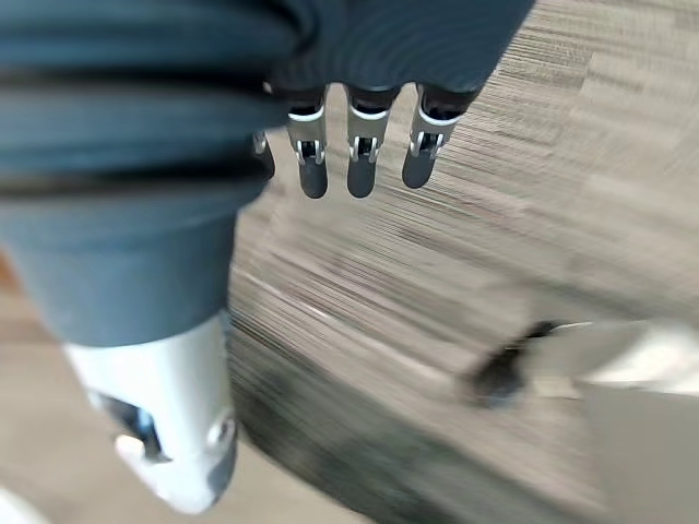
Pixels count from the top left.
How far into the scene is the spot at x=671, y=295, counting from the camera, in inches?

I'd say 17.8 in.

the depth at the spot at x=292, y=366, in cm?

60.7 cm.

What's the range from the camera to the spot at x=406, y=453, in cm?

The camera is 50.2 cm from the spot at x=406, y=453.

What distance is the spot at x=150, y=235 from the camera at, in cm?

Around 6.4 cm.

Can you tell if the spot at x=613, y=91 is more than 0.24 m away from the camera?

Yes.

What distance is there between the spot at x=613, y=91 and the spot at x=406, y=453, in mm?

Approximately 671 mm.

